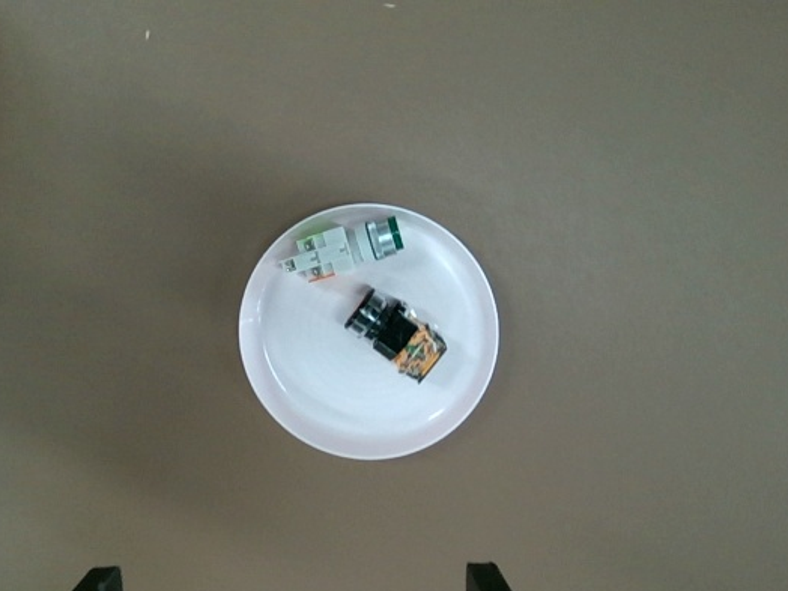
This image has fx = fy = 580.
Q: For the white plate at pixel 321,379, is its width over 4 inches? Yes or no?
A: yes
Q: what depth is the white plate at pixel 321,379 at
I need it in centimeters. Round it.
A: That's 44 centimeters.
